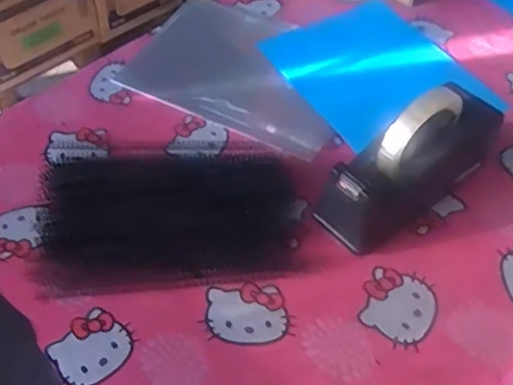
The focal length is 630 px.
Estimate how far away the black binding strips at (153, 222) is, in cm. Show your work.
Opposite edges: (42, 229), (297, 209)
Actual size ≈ 28.5 cm
Size in the image = √((297 − 42)² + (229 − 209)²) = 256 px
Distance = focal length × actual size / size in the image = 630 × 28.5 / 256 = 70.1 cm
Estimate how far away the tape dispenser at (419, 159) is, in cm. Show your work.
Opposite edges: (330, 233), (484, 102)
Actual size ≈ 21.7 cm
Size in the image = √((484 − 330)² + (233 − 102)²) = 202 px
Distance = focal length × actual size / size in the image = 630 × 21.7 / 202 = 67.7 cm
